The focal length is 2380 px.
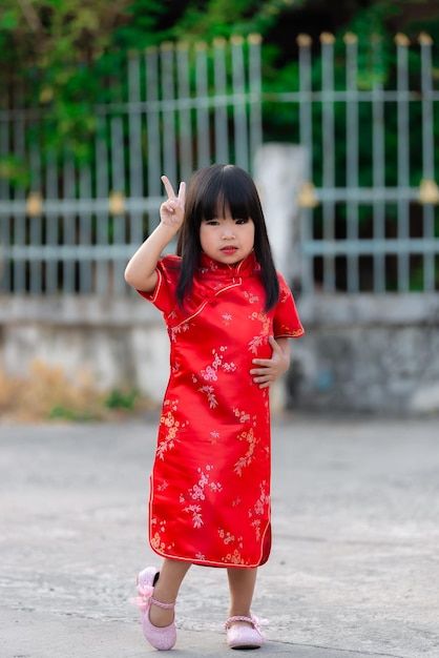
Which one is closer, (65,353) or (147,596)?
(147,596)

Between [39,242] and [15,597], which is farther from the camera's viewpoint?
[39,242]

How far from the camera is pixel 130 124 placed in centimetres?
1625

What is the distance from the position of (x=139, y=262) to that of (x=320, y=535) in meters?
3.06

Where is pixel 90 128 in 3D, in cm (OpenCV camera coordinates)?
(-88, -137, 1634)

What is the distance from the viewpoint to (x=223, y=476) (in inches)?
252

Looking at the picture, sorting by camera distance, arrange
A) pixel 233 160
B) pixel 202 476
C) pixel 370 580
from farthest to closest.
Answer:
pixel 233 160 → pixel 370 580 → pixel 202 476

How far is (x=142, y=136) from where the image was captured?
1648 cm

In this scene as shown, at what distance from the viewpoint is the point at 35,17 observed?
16.9 metres

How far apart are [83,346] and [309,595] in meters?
8.67

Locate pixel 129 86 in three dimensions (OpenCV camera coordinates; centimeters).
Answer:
(-61, -165, 1621)

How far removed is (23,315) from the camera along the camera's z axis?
16520mm

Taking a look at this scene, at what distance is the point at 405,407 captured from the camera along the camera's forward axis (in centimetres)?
1495

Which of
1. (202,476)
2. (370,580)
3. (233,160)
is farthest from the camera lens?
(233,160)

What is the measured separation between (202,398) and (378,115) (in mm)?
9276

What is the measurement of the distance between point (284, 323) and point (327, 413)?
8.27 metres

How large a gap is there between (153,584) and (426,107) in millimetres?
9336

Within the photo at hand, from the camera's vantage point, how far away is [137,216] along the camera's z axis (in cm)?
1615

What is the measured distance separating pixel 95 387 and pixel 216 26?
272 centimetres

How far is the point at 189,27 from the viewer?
55.5 ft

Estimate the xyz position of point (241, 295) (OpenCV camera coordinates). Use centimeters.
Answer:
(6, -9, 658)

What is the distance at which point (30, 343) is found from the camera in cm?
1648

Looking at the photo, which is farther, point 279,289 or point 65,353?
point 65,353
